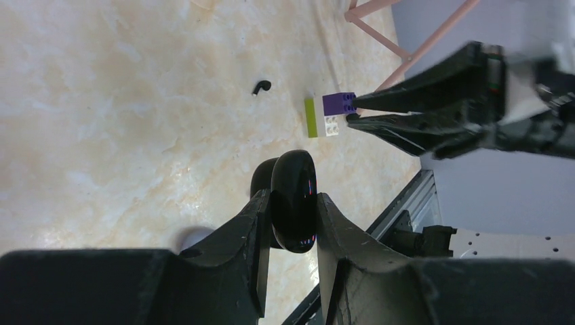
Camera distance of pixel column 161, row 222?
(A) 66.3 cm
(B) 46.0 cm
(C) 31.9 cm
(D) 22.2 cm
C
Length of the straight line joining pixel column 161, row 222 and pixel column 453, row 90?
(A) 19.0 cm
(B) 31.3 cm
B
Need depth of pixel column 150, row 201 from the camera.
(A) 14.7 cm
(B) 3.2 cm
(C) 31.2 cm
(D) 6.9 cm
C
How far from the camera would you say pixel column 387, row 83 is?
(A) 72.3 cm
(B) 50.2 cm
B
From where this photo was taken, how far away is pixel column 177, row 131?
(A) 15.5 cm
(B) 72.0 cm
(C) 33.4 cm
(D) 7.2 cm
C
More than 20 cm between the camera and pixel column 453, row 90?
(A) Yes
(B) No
A
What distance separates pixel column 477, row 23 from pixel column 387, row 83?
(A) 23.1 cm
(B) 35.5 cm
B
